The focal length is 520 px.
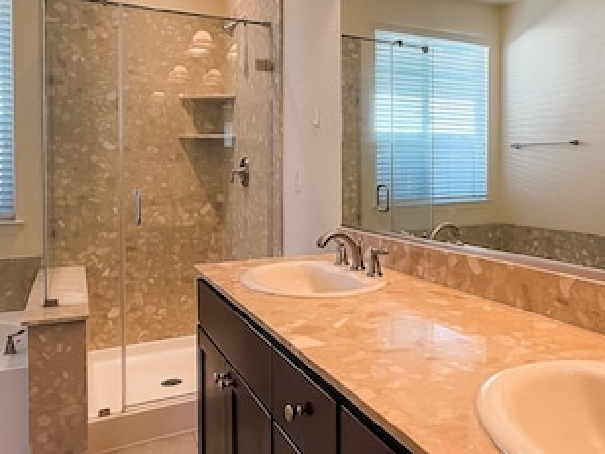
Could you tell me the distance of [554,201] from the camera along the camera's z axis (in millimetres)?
1158

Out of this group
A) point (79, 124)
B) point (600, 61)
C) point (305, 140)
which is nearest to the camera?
point (600, 61)

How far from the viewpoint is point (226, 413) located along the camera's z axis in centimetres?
146

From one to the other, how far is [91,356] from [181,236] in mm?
810

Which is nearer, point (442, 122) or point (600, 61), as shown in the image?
point (600, 61)

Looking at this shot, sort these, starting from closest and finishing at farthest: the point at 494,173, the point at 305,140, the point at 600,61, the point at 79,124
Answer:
the point at 600,61, the point at 494,173, the point at 305,140, the point at 79,124

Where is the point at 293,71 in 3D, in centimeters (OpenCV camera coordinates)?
(-3, -73, 240)

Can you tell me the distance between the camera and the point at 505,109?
130 centimetres

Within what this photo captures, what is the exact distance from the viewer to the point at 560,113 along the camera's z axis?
1.14 m

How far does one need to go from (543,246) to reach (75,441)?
204 centimetres

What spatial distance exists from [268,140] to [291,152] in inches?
11.7

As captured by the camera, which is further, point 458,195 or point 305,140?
point 305,140

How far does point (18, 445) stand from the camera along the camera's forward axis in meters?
2.35

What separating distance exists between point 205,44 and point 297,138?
3.77ft

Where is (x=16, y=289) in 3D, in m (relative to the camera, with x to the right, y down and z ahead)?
(-1.52, 0.32, 3.10)

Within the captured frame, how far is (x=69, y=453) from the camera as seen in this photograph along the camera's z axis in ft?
7.66

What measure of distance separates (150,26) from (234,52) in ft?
1.57

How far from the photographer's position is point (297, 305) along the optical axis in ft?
4.24

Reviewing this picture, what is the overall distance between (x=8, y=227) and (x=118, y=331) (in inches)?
32.3

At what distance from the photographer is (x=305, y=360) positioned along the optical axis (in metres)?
0.96

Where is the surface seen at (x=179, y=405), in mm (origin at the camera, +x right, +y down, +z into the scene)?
(-544, 815, 2605)

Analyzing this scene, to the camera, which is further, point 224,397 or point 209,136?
point 209,136

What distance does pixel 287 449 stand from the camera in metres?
1.05
